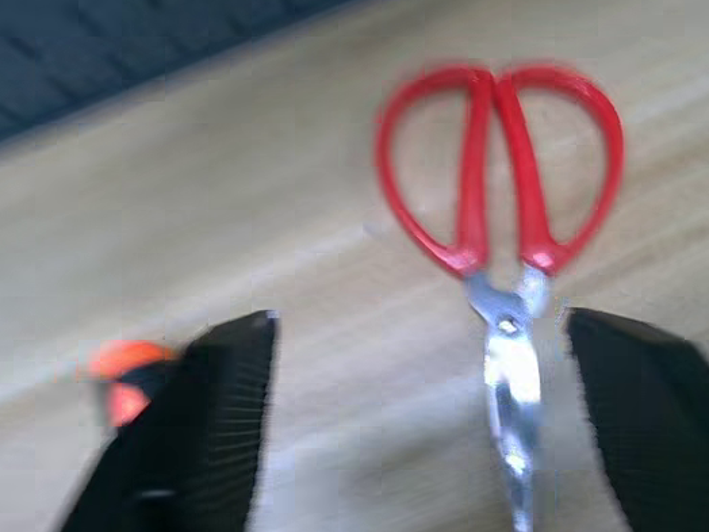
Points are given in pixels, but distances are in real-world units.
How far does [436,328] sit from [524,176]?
67 mm

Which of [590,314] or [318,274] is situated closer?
[590,314]

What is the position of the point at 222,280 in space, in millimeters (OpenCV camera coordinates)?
(-55, 6, 225)

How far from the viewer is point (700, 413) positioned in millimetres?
62

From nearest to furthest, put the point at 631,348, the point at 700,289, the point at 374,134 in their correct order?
1. the point at 631,348
2. the point at 700,289
3. the point at 374,134

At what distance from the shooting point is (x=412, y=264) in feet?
0.706

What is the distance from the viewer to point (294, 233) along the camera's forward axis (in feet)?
0.744

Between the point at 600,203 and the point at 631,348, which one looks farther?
the point at 600,203

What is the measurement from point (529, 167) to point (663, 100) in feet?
0.253

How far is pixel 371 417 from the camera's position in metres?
0.198

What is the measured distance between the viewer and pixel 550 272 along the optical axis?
191 millimetres

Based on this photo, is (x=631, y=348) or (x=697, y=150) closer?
(x=631, y=348)

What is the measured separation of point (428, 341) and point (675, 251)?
0.334 feet

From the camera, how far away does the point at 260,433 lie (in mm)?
89

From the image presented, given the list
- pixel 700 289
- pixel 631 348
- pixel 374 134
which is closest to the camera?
pixel 631 348

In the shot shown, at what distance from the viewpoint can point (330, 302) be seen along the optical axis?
0.705 feet

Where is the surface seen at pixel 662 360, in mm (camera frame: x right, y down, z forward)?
(43, 13, 71)

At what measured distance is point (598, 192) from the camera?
0.683 ft

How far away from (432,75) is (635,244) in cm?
10.8

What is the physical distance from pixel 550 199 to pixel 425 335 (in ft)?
0.244

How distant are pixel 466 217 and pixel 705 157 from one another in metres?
0.105

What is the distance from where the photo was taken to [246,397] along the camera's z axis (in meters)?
0.084

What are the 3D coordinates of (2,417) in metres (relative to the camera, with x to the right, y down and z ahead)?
(-0.143, 0.062, 0.220)
